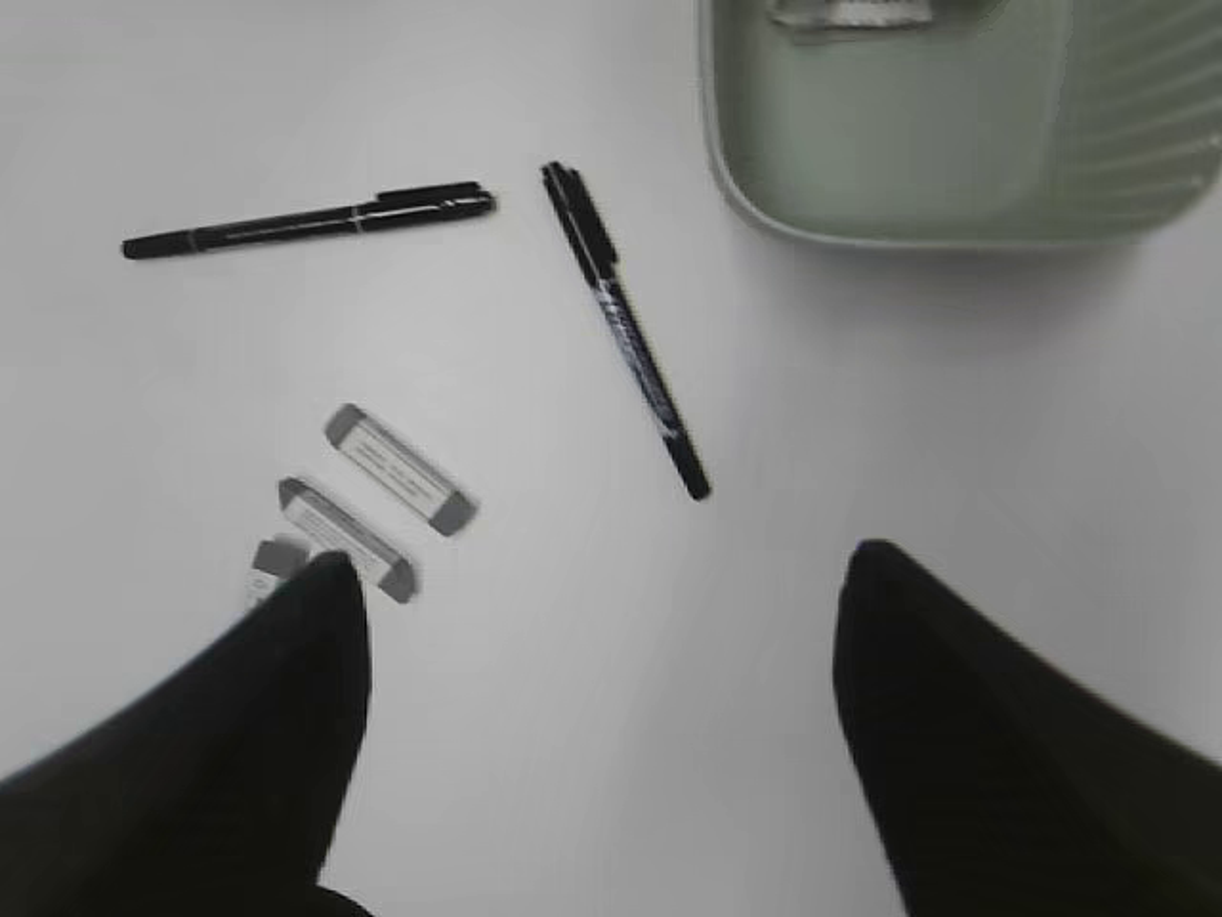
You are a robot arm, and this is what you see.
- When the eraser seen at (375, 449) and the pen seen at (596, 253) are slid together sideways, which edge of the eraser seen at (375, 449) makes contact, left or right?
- Right
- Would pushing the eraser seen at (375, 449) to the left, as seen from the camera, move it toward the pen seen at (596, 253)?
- No
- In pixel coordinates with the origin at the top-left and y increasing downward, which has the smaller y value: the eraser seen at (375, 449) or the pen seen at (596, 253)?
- The pen
